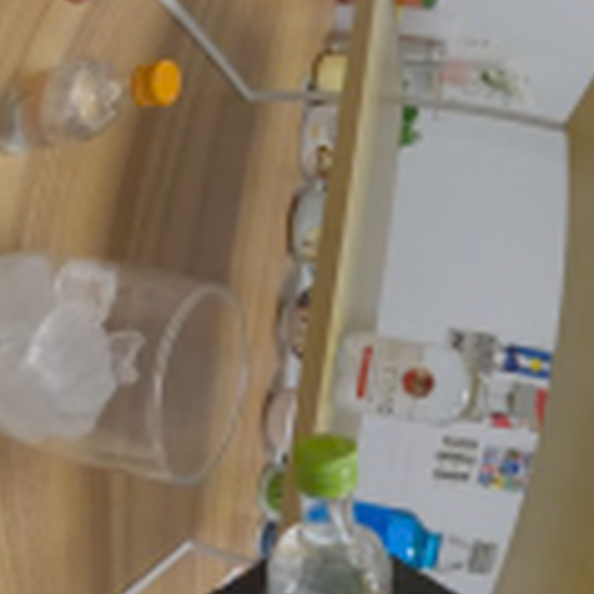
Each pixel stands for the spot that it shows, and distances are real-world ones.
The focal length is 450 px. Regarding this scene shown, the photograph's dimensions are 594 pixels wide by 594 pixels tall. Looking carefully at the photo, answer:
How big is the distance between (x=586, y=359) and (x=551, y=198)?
1920 mm

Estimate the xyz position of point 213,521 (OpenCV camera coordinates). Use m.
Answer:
(-0.103, 0.265, 0.472)

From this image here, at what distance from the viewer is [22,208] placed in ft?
0.628

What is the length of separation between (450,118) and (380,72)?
1.789 m

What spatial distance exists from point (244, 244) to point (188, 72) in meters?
0.206

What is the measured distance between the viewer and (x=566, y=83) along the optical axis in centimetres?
120.3

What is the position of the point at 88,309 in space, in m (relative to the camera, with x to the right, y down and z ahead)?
(-0.059, 0.002, 0.114)

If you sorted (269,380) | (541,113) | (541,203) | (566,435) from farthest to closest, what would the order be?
(541,203) > (541,113) > (269,380) > (566,435)

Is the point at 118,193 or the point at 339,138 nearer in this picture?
the point at 339,138

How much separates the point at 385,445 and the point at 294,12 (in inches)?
71.82

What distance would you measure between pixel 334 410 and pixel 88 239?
177 mm

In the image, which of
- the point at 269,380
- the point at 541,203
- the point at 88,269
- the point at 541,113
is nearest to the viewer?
the point at 88,269

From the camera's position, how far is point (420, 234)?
195.3cm

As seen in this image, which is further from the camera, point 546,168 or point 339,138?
point 546,168

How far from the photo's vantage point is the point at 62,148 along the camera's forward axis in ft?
0.690

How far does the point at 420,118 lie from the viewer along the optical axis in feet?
5.978

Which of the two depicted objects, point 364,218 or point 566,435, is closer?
point 364,218

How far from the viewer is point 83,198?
0.235m

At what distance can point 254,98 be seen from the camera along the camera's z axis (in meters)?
0.420

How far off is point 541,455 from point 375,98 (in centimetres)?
29.6

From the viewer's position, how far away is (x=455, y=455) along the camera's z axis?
6.014 feet

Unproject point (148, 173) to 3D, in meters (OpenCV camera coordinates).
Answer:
(-0.105, -0.090, 0.294)

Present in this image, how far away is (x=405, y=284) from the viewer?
1.955 metres
